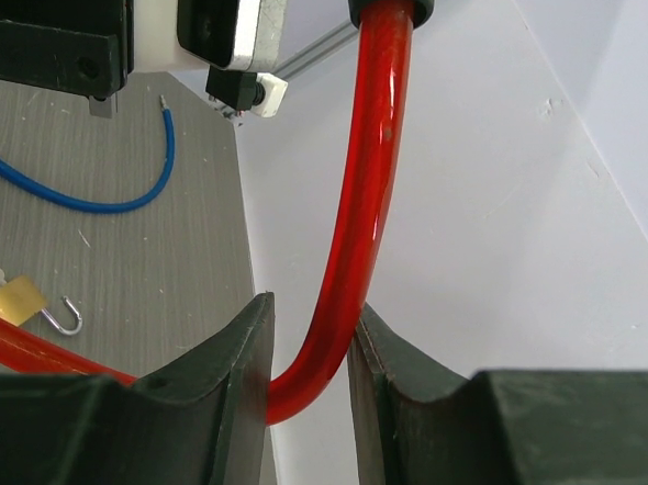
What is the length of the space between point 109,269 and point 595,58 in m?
0.745

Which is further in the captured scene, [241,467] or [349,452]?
[349,452]

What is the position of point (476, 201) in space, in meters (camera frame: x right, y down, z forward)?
(0.232, -0.063, 0.663)

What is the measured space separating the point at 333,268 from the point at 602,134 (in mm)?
645

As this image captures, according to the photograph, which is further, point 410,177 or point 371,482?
point 410,177

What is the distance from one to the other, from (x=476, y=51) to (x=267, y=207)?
18.56 inches

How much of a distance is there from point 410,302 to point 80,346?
17.57 inches

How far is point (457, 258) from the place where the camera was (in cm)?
64.8

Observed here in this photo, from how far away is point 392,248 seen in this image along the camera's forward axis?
70.6cm

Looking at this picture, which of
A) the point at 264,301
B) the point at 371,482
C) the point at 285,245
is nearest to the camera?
the point at 371,482

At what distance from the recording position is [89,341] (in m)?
0.472

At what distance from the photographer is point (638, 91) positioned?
60.2 cm

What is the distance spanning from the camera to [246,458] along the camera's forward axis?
0.085 metres

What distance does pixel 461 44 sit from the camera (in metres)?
0.766

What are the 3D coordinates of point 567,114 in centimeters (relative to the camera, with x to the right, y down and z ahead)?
(35.6, -18.7, 63.7)

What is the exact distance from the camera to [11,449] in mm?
30

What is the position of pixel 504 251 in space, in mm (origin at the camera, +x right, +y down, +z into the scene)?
(258, 13, 618)

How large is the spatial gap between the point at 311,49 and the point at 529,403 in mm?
973

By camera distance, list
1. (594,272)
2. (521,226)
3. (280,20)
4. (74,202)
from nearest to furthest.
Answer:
(280,20), (74,202), (594,272), (521,226)

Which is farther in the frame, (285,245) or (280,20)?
(285,245)

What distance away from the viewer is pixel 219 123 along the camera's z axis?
92.3 cm

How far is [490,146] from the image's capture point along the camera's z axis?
2.227ft

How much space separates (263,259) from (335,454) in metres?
0.371
